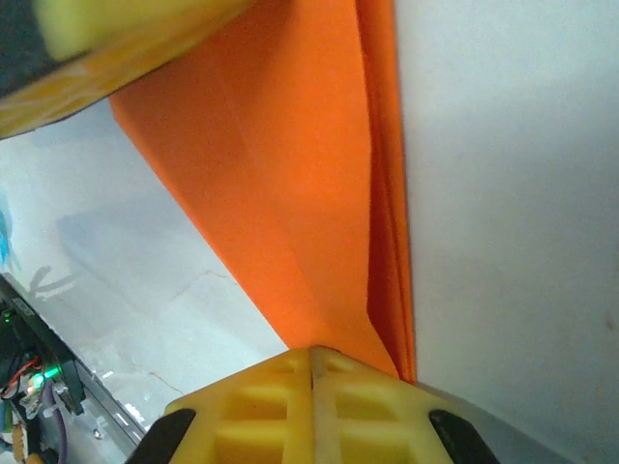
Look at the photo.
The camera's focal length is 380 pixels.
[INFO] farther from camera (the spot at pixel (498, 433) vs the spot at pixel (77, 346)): The spot at pixel (77, 346)
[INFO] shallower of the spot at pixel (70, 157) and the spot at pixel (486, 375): The spot at pixel (486, 375)
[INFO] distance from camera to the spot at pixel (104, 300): 8 inches
